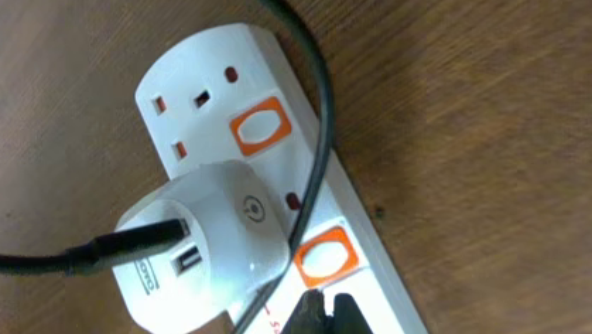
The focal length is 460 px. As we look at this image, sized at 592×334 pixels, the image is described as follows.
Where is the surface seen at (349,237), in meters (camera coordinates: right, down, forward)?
(0.020, 0.025, 0.167)

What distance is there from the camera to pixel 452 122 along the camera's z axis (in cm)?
16.7

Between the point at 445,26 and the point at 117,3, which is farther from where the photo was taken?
the point at 117,3

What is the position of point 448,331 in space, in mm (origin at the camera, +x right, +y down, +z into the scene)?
(58, 62, 172)

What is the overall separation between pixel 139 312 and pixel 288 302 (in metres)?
0.054

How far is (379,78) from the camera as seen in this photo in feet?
0.590

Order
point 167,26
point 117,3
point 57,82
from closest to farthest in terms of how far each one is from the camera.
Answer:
1. point 167,26
2. point 117,3
3. point 57,82

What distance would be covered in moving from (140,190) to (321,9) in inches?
5.68

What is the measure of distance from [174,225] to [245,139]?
0.046 metres

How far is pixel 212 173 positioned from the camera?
15.7 cm

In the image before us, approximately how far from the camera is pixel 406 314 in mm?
163

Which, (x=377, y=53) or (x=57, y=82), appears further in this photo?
(x=57, y=82)

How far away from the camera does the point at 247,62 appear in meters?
0.182

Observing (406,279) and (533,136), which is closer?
(533,136)

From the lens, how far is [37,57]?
0.313 m

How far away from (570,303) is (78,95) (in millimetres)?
281

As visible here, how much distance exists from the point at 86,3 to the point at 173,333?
209 millimetres

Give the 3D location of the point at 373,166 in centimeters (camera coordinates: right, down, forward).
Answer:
(3.2, 0.0, 18.4)

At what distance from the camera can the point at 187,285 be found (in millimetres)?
159

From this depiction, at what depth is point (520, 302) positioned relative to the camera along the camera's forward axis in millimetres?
158

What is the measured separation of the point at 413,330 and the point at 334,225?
0.046 meters

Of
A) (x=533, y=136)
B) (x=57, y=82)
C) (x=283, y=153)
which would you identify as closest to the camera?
(x=533, y=136)

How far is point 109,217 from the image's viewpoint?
281mm
